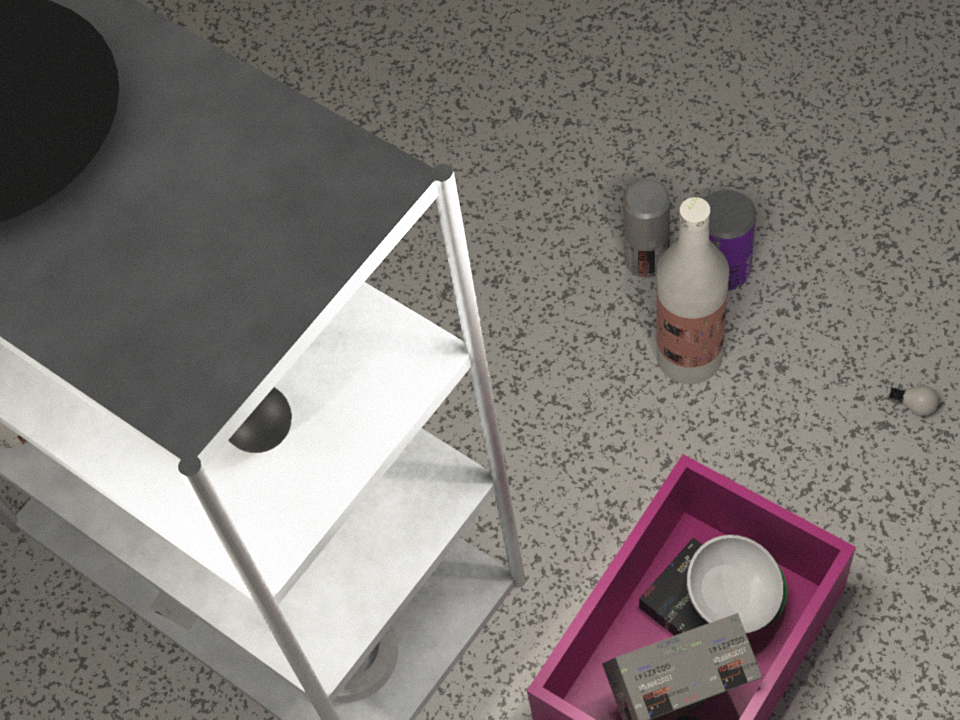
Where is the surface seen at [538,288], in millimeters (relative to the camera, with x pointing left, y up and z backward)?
(-70, 85, -2032)

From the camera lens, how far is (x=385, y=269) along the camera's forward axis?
206.4 centimetres

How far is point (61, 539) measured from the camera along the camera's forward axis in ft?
6.26

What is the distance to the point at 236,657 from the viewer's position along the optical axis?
182.4 centimetres

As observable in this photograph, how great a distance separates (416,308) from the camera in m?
2.03

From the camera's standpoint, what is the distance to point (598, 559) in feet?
6.10

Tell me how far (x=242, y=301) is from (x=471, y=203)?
975 mm

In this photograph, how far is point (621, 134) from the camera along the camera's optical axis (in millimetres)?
2129

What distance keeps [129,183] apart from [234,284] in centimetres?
12.0

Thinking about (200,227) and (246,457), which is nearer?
(200,227)

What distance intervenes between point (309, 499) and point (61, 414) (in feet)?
0.75

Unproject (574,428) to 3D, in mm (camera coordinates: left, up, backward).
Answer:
(-107, -78, -1938)

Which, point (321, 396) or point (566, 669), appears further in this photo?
point (566, 669)

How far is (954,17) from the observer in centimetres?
217.0

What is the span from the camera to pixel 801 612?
5.928 ft

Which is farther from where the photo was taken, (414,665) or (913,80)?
(913,80)

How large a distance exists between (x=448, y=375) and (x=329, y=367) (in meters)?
0.10
